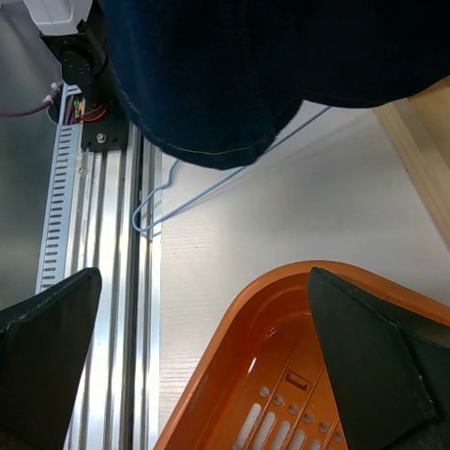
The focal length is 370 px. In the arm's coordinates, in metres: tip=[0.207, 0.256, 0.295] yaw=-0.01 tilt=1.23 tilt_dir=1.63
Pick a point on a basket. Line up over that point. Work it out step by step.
Basket: pixel (258, 393)
Going straight down, the gripper lands at: (234, 313)
Gap right in the picture ≈ 0.006 m
Gap up in the picture ≈ -0.062 m
Picture right, in the arm's axes = (cos(yaw), sin(yaw)) = (cos(-0.01), sin(-0.01)) = (1.000, -0.010)
Picture up, in the arm's axes = (-sin(yaw), cos(yaw)) = (0.010, 1.000)
Move = gap right × picture right + gap up × picture up = 0.006 × (1.000, -0.010) + (-0.062) × (0.010, 1.000) = (0.005, -0.062) m
New position = tip + move = (0.207, 0.256) + (0.005, -0.062) = (0.212, 0.194) m
Length of the move = √(0.005² + (-0.062)²) = 0.062 m
Lined up to begin with (within 0.02 m)? 0.062 ≥ 0.02, so no
